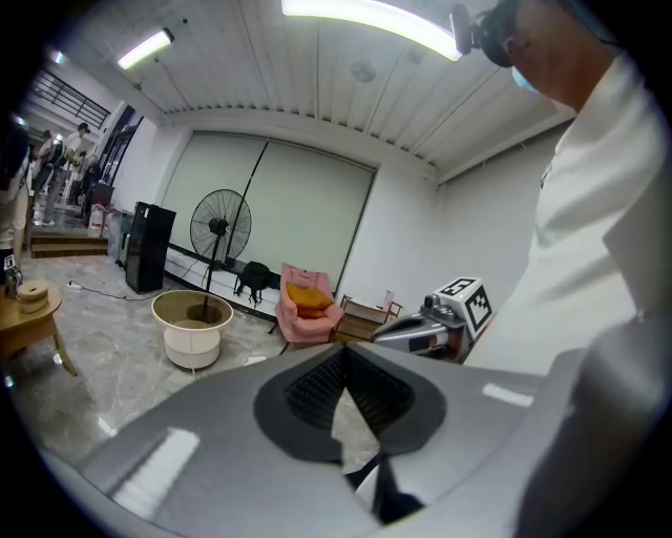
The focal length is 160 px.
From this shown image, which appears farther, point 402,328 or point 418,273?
point 418,273

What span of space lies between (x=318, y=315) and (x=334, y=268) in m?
0.824

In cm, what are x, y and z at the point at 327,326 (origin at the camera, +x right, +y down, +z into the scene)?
(-11.9, 61.1, 155.9)

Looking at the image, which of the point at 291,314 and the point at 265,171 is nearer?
the point at 291,314

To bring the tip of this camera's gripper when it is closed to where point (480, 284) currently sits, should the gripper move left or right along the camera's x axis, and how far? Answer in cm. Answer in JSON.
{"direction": "right", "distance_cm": 20.0}

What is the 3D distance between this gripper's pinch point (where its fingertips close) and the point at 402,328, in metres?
0.173

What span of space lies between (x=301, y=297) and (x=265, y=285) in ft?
2.702

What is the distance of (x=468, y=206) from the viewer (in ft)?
5.142

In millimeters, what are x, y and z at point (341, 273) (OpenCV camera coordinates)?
(45, 104, 2323)

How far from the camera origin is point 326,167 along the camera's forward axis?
7.172 feet

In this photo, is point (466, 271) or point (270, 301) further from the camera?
point (270, 301)

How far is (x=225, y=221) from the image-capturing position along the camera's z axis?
4.636 ft

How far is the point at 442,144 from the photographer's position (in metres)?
1.559

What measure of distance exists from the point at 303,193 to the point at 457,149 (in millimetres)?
2238

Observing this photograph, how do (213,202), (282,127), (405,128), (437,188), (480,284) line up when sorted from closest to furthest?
(480,284)
(213,202)
(405,128)
(282,127)
(437,188)

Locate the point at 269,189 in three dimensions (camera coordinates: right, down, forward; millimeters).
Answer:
(-1040, -1157, 2129)

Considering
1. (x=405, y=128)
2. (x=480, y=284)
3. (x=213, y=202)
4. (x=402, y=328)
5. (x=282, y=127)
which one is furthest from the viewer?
(x=282, y=127)

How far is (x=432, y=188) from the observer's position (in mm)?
2165

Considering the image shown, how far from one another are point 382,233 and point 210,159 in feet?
10.285

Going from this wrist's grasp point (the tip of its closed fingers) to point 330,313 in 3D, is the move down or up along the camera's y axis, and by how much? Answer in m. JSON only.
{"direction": "down", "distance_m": 0.462}

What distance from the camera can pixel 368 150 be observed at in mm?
1973

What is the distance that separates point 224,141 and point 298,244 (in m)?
2.347

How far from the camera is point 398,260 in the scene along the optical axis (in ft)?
7.047

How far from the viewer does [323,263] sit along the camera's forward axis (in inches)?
90.09

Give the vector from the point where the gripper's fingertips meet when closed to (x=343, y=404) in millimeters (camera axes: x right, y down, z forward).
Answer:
(34, 1080, 954)

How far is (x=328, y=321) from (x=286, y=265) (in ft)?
2.651

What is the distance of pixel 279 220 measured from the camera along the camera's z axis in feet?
7.140
